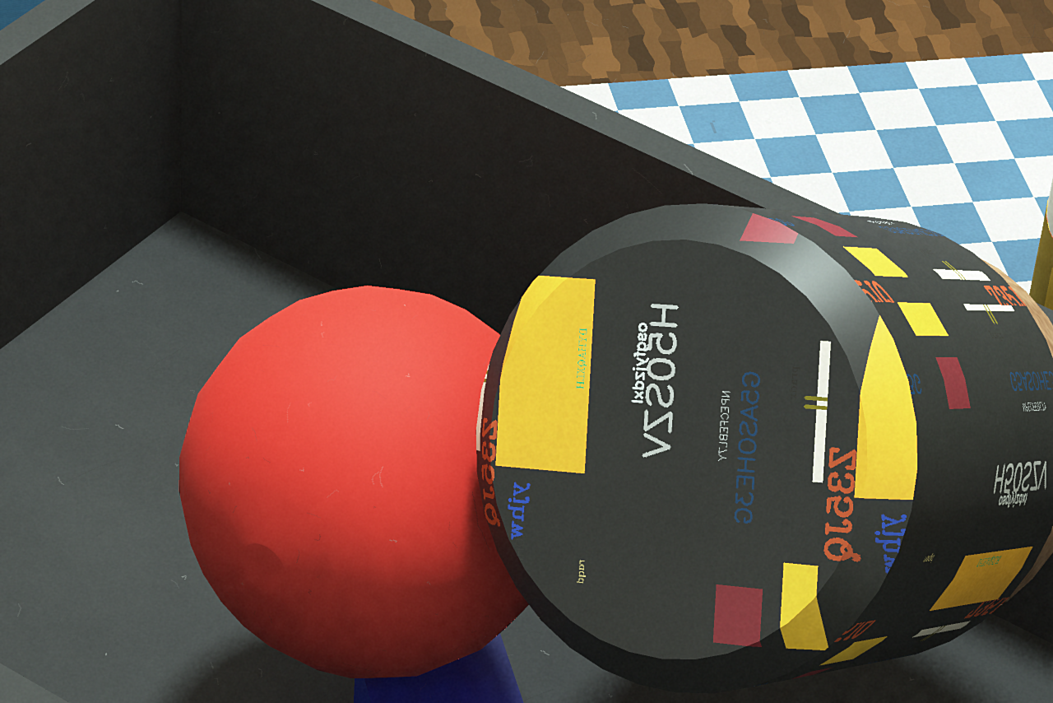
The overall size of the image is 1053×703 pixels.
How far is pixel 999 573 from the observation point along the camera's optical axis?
2.049ft

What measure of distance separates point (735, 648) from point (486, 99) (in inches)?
7.21

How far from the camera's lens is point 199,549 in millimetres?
641

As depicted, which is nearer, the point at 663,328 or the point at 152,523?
the point at 663,328

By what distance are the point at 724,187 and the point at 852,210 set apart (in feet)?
0.412

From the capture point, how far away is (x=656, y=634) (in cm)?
58.9

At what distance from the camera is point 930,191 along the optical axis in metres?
0.834

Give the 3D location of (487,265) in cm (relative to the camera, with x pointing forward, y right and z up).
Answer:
(75.7, -0.8, 1.8)

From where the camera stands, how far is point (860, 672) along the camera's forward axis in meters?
0.708

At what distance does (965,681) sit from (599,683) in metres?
0.072

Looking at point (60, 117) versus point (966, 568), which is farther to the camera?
point (60, 117)

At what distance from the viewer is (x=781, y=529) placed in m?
0.578

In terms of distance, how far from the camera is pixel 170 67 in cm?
77.7

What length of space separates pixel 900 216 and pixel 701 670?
259 mm

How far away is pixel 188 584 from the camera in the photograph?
0.715 m

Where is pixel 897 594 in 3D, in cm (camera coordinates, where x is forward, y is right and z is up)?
(58.6, 6.0, -3.9)

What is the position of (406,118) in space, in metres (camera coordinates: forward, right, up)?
(0.748, -0.025, 0.048)

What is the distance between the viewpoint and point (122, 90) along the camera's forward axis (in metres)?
0.764

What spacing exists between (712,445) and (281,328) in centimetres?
9.1

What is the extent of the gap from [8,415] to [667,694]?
0.153 metres
